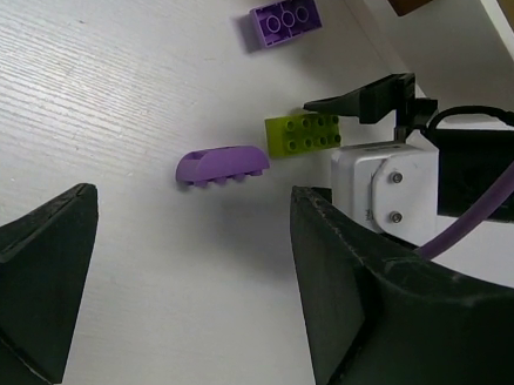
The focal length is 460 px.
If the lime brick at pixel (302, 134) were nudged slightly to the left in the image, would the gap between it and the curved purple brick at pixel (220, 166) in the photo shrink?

Yes

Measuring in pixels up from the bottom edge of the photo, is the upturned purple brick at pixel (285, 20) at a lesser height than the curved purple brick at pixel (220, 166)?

No

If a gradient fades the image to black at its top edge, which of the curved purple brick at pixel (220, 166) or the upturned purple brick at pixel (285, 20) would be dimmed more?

The upturned purple brick

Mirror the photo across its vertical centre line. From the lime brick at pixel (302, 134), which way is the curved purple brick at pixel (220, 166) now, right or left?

Right

